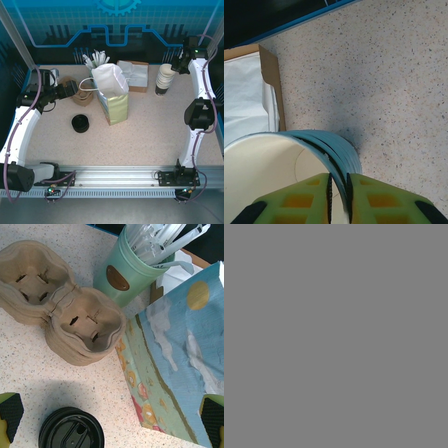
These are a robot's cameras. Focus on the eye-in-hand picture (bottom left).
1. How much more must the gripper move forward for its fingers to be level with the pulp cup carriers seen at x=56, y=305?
19.0cm.
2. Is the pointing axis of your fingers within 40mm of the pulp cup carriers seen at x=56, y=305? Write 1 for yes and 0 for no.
0
